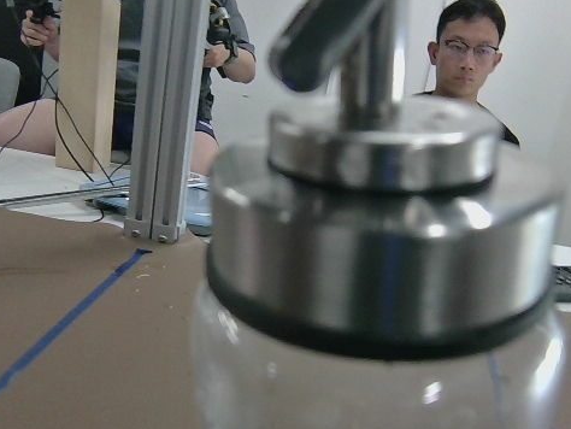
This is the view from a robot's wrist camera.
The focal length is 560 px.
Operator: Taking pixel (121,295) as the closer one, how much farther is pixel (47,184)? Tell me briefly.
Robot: About 647 millimeters.
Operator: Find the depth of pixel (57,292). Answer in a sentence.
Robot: Pixel (57,292) sits about 522 millimeters away.
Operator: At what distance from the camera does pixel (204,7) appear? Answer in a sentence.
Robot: It's 602 millimeters away.
